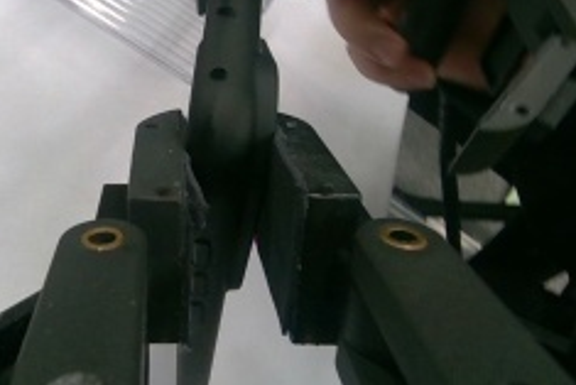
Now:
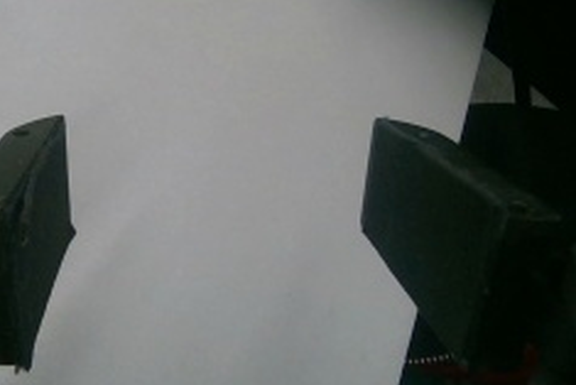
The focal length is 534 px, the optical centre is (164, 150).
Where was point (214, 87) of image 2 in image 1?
hidden
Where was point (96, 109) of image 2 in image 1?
out of view
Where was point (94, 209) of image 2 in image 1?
out of view
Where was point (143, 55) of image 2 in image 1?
hidden
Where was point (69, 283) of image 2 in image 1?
out of view
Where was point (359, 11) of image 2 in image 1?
hidden
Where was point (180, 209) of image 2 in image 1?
out of view
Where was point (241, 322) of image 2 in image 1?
out of view
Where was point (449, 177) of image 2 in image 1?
on the gripper
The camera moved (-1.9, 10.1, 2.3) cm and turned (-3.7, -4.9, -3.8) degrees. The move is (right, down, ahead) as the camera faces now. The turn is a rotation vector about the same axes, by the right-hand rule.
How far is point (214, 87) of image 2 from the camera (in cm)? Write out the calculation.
In image 1: hidden, so can't triangulate
Estimated depth ≈ 23.4 cm
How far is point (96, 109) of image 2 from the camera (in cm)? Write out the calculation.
In image 1: out of view, so can't triangulate
Estimated depth ≈ 20.6 cm
